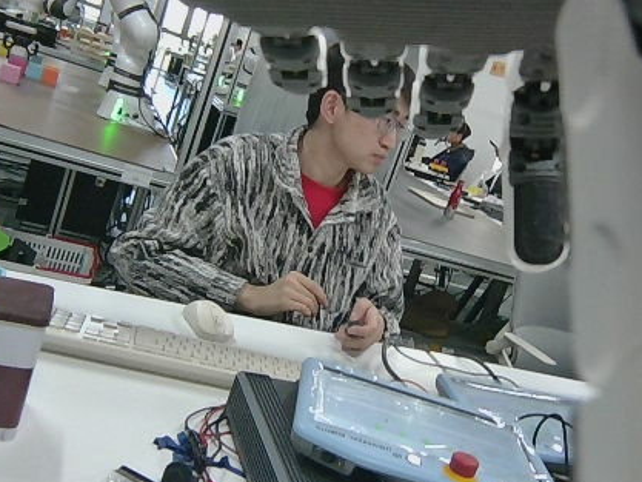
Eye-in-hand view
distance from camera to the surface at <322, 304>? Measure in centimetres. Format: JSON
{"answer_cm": 136.8}

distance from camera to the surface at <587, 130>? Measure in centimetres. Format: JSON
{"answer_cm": 7.6}

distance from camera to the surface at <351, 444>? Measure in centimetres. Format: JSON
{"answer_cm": 76.8}

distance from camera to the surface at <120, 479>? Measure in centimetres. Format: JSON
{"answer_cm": 73.6}

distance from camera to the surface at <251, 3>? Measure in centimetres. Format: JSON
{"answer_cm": 9.7}

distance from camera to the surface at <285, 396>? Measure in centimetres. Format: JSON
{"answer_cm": 90.6}

